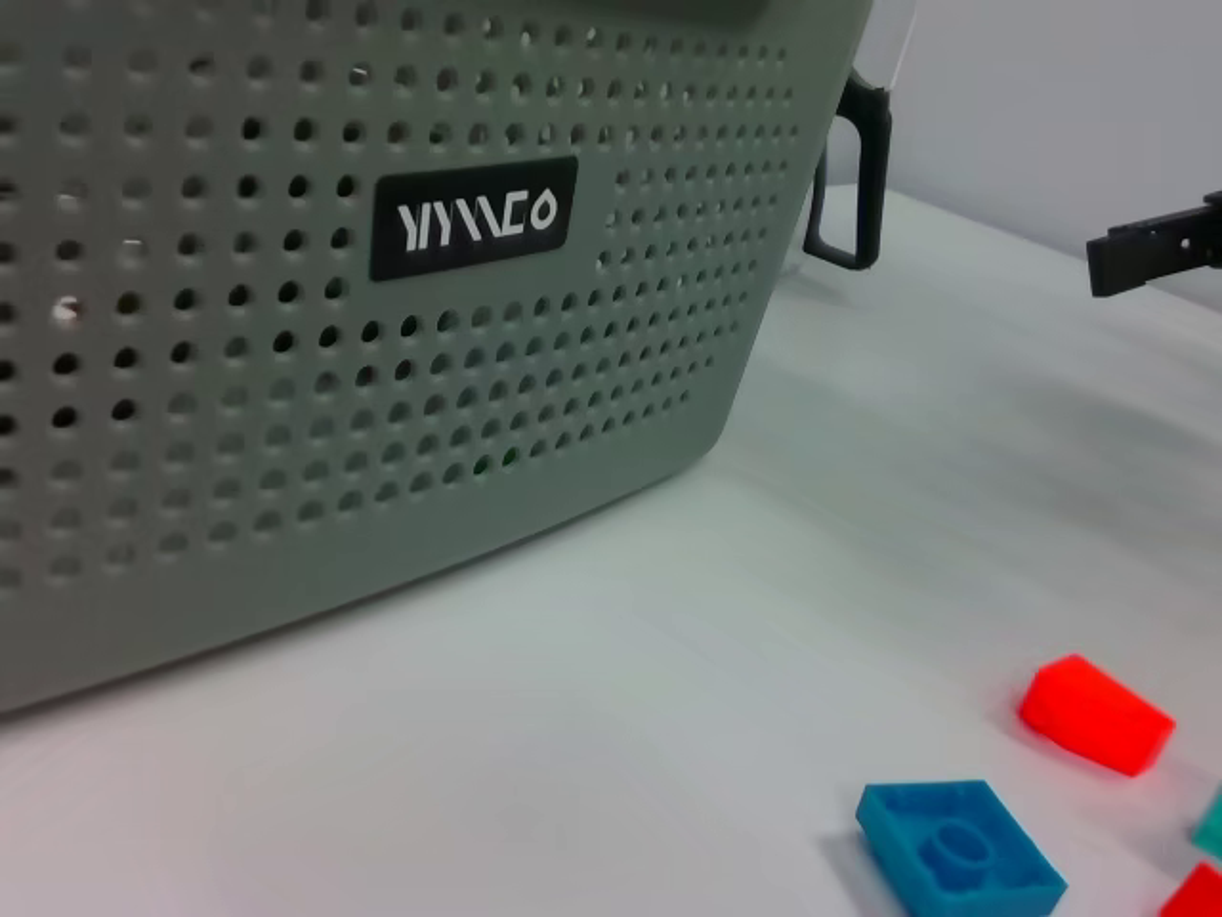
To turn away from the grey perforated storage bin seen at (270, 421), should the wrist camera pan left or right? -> Right.
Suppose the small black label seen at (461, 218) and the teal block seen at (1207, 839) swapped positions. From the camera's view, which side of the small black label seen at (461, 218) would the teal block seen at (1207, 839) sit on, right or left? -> Left.
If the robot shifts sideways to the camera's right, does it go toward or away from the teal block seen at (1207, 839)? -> Toward.
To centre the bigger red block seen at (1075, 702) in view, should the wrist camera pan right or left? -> Right.
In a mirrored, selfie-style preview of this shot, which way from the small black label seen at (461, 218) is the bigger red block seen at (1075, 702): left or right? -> Left.
